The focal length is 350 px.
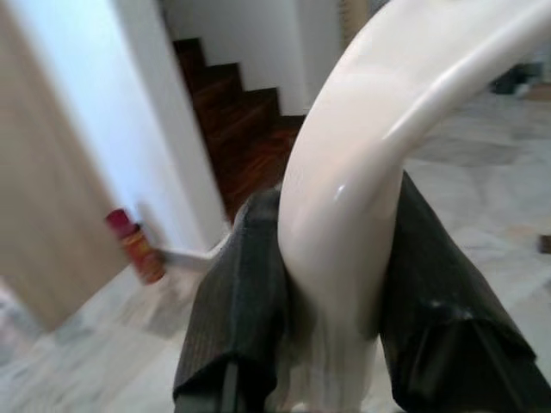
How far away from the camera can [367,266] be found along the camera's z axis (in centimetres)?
6.0

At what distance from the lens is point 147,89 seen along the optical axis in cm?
93.1

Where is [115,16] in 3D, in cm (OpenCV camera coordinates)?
(-39.4, -44.1, 85.8)

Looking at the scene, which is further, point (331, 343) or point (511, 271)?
point (511, 271)

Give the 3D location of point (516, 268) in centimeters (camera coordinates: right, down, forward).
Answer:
(66.8, 20.1, 96.9)

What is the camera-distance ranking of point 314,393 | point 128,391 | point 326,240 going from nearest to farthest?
point 326,240
point 314,393
point 128,391

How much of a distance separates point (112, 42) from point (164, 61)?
13.1 centimetres

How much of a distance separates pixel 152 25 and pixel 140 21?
36mm

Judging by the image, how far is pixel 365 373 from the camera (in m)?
0.082

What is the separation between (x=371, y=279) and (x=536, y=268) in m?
1.147

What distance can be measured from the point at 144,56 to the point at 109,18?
4.32 inches

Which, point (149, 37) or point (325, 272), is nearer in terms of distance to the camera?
point (325, 272)

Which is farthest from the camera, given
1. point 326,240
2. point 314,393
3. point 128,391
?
point 128,391

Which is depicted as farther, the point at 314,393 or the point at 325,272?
the point at 314,393

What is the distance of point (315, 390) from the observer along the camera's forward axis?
0.082m

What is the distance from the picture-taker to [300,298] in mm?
64

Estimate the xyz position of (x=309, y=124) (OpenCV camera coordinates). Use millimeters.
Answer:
(6, -13, 62)

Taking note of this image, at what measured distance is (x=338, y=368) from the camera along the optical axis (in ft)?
0.249

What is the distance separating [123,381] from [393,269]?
109.0 centimetres

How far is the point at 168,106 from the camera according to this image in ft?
3.235

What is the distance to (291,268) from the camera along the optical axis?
61 mm

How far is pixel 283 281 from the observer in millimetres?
60
